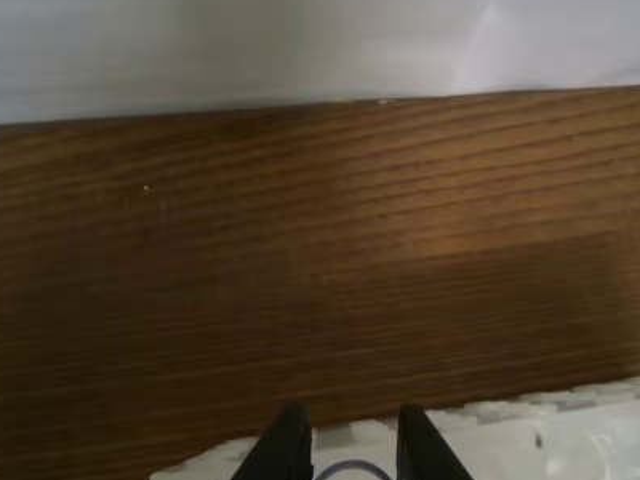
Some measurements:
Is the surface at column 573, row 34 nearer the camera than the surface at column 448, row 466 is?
No.
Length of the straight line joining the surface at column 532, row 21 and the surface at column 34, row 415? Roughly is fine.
26 centimetres.
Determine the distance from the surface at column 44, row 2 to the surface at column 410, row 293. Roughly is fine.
18 centimetres.
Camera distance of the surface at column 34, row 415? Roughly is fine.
21 centimetres.
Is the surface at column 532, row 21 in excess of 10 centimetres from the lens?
Yes.
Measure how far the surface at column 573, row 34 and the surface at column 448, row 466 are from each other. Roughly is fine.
21 centimetres.
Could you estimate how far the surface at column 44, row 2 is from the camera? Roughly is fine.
19 centimetres.
